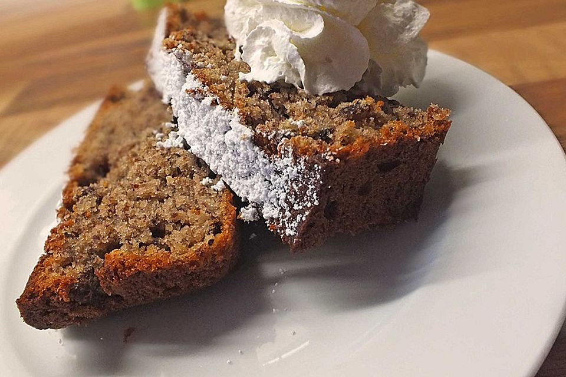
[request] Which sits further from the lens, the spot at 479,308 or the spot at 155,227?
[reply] spot at 155,227
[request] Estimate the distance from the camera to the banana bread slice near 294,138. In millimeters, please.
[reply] 247
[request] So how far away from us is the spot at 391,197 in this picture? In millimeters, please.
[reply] 264
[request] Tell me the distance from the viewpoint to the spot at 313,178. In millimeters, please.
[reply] 245
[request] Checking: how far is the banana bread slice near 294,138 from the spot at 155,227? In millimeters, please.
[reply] 58
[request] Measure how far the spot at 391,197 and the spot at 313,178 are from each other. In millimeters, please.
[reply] 32
